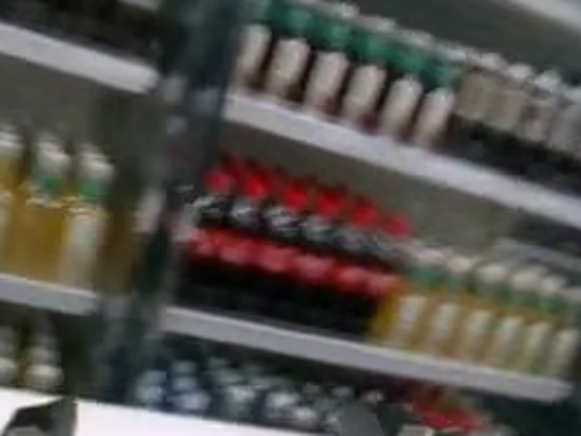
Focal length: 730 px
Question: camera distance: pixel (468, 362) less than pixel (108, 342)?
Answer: no

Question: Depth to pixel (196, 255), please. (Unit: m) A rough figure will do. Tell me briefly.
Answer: Looks like 1.2 m.

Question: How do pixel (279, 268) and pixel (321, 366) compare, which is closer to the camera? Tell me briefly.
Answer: Pixel (279, 268), it seems.

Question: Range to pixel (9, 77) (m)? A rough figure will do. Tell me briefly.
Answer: Estimated at 1.3 m.

